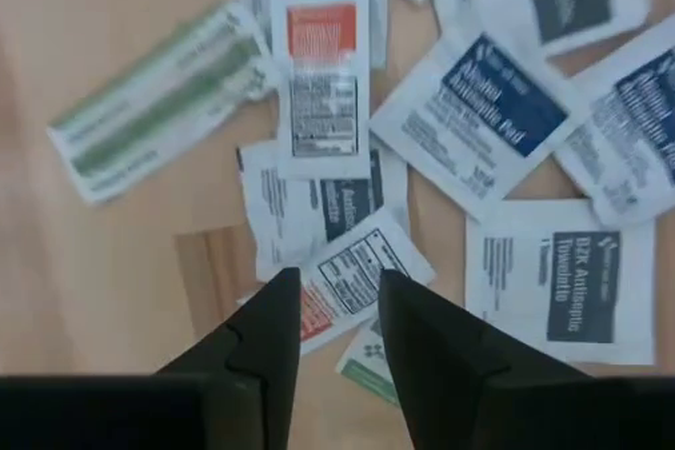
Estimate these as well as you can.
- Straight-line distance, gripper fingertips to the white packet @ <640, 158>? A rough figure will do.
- 4 inches
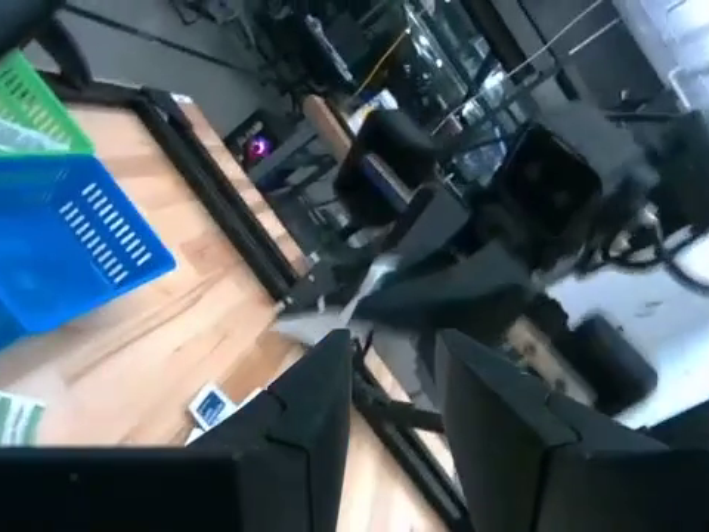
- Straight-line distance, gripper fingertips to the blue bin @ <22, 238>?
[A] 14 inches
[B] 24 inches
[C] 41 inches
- [A] 14 inches
